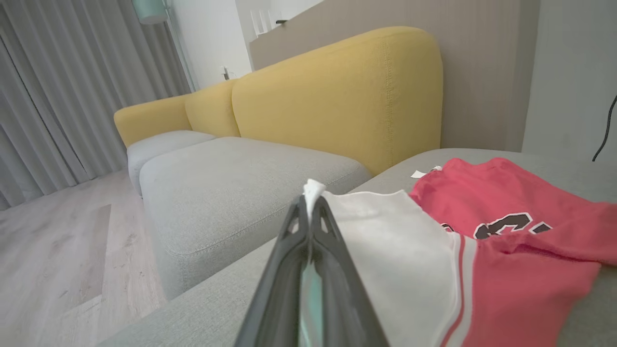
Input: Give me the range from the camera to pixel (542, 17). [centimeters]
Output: 70.9 centimeters
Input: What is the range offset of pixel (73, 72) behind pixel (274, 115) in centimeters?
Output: 129.7 centimeters
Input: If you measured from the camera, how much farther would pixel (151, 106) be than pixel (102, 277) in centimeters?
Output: 127.2 centimeters
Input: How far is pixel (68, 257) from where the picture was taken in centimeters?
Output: 112.7 centimeters
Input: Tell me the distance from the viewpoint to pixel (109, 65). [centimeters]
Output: 254.8 centimeters
